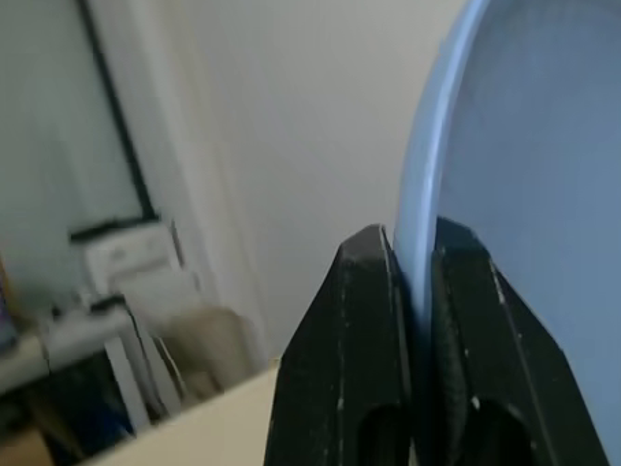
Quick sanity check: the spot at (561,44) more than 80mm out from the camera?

Yes.

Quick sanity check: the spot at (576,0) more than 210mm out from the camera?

No.

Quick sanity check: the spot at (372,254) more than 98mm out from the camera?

No.

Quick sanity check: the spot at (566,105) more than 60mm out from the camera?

Yes.

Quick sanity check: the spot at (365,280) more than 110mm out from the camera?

No.

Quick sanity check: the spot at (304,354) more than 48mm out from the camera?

Yes.

